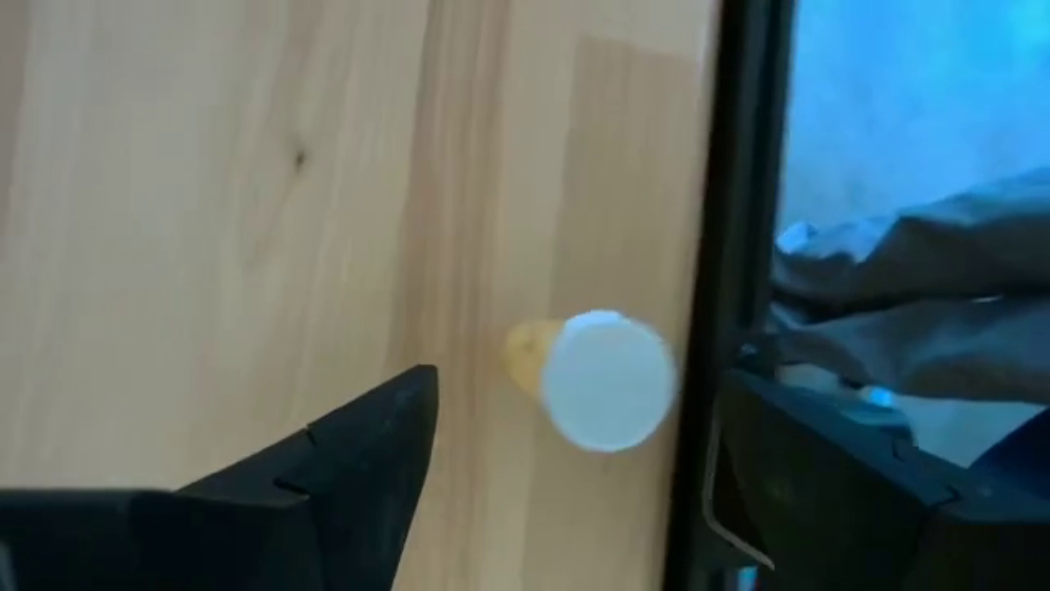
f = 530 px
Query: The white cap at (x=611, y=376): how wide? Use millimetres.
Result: 28 mm
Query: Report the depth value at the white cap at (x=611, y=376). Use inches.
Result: 4.3 in
